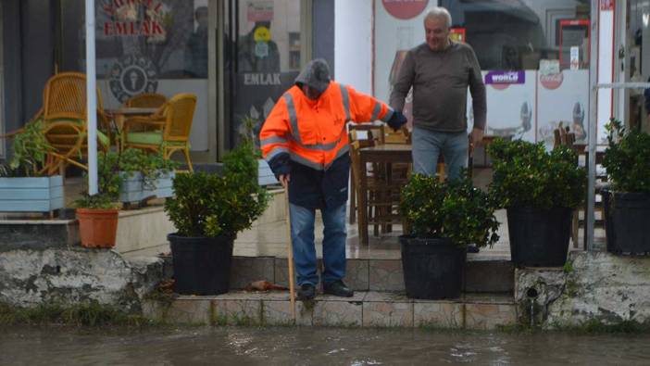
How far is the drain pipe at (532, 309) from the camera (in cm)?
1547.7
